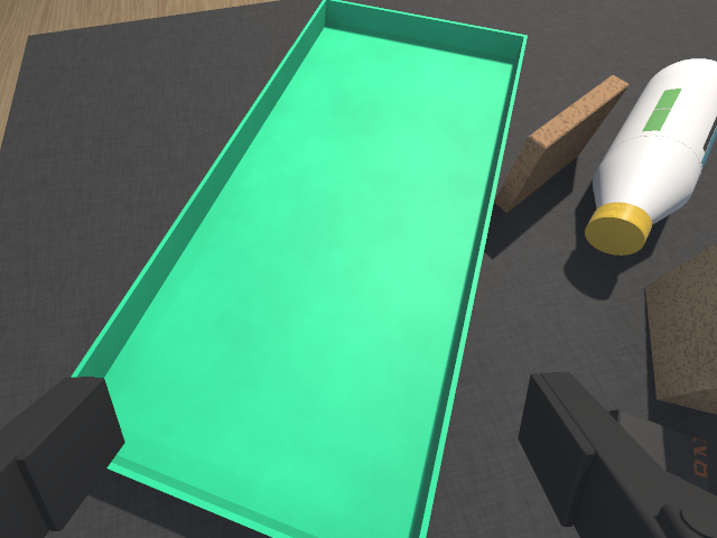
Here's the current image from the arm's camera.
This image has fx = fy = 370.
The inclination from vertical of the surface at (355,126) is 90°.
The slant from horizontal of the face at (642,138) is 38°.
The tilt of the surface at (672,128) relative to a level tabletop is 11°.
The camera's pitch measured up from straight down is 27°.
